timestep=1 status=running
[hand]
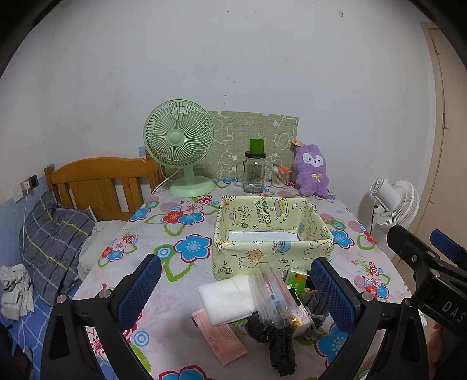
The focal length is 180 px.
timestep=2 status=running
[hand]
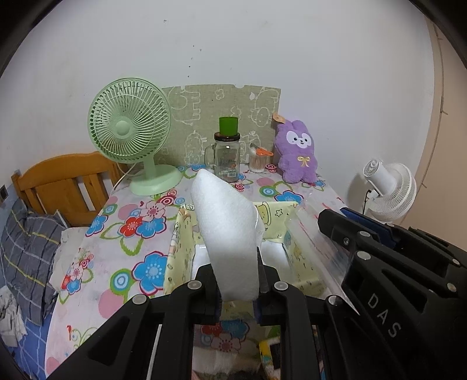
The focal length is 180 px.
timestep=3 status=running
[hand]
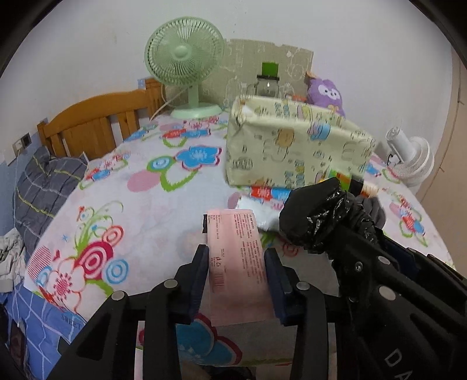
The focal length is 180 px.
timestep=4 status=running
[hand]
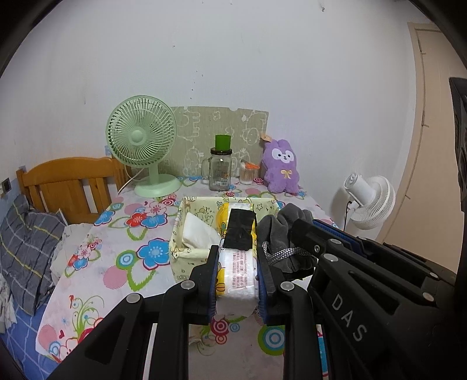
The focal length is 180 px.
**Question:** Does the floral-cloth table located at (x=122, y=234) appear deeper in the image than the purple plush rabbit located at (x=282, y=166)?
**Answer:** Nope.

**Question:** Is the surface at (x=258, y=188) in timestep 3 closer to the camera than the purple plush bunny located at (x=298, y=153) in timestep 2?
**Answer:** Yep.

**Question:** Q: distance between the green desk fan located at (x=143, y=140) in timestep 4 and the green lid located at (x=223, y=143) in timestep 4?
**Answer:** 25 centimetres.

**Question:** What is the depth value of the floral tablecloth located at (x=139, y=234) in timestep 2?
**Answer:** 35 centimetres.

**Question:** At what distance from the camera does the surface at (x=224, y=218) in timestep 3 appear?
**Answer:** 14 centimetres.

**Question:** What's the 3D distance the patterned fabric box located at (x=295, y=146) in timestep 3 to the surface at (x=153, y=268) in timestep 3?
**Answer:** 20 centimetres.

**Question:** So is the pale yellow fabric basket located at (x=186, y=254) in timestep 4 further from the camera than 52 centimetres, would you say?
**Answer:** Nope.

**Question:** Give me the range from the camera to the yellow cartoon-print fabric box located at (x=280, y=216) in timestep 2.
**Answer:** 30 centimetres.

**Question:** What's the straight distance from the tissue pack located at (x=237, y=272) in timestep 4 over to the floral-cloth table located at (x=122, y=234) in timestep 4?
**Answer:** 39 centimetres.

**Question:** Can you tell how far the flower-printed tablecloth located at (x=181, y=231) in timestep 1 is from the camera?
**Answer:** 43 centimetres.

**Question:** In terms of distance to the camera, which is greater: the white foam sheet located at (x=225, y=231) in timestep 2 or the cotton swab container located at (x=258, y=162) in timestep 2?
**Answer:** The cotton swab container.

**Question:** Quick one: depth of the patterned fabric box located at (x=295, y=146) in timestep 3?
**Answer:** 19 centimetres.

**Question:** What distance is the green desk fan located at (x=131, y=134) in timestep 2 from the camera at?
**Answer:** 32 centimetres.

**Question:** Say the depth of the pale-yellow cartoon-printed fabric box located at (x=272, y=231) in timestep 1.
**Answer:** 42 centimetres.

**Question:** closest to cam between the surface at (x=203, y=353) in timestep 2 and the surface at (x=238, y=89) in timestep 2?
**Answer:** The surface at (x=203, y=353) in timestep 2.

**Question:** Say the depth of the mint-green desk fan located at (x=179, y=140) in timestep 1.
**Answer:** 47 centimetres.

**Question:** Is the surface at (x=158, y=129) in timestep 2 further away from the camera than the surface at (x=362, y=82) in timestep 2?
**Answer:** Nope.

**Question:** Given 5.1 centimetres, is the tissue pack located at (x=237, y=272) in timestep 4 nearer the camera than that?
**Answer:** Nope.

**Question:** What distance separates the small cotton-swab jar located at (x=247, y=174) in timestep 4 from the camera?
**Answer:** 66 centimetres.

